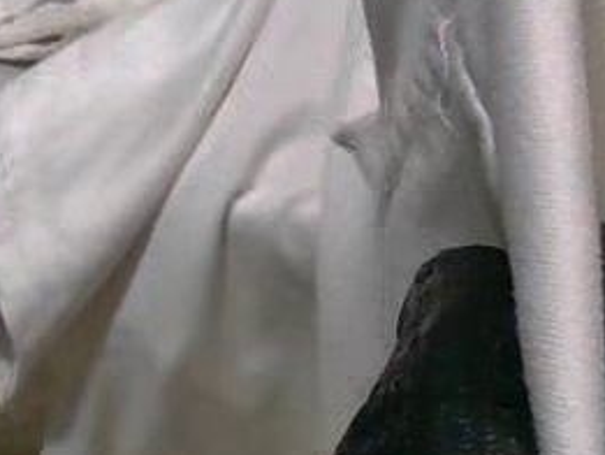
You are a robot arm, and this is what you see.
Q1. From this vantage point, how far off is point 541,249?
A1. about 6.5 cm

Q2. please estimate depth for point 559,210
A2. about 6.5 cm

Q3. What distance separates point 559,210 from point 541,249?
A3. about 0.3 cm

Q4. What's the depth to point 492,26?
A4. about 7.3 cm

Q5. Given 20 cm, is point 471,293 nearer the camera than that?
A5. yes

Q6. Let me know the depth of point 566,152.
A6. about 6.6 cm

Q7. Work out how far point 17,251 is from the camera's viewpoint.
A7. about 27.0 cm

